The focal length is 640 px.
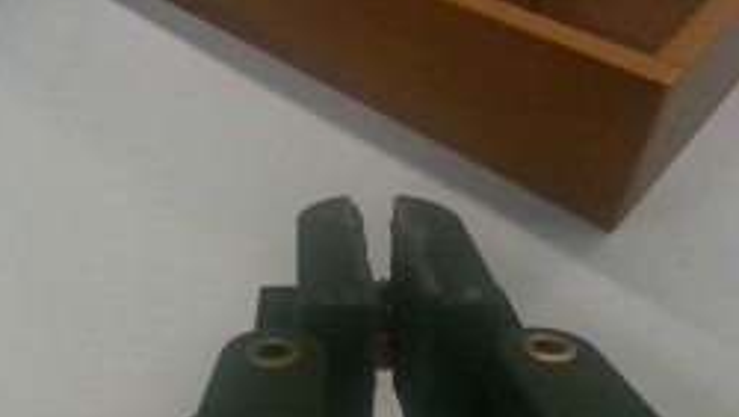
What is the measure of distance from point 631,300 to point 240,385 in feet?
0.41

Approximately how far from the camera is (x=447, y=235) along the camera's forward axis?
0.09 meters

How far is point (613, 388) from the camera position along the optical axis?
6.6cm

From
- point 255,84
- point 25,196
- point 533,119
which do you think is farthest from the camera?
point 255,84

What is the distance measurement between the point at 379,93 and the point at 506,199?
2.06 inches

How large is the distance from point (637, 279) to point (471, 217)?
45mm

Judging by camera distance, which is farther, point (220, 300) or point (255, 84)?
point (255, 84)

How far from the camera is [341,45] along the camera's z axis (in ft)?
0.66

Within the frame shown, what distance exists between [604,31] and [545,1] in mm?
21

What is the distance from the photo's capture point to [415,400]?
0.08m

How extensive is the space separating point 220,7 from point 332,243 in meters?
0.17

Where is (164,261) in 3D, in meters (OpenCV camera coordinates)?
(-0.059, 0.015, 0.180)

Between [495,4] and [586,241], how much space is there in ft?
0.21

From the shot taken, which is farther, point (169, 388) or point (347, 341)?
point (169, 388)

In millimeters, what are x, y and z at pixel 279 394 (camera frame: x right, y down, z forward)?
(-9, 19, 64)

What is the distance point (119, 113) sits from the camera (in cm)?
22.2

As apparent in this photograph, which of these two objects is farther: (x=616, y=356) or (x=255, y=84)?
(x=255, y=84)

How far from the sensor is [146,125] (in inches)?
8.54

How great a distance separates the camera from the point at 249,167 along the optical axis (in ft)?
0.66

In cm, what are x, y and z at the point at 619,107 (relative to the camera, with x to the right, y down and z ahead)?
(5.5, -2.2, 14.7)

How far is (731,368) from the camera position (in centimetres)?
15.0

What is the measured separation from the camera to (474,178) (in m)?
0.19

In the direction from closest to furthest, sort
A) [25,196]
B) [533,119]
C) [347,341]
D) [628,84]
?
[347,341], [628,84], [533,119], [25,196]
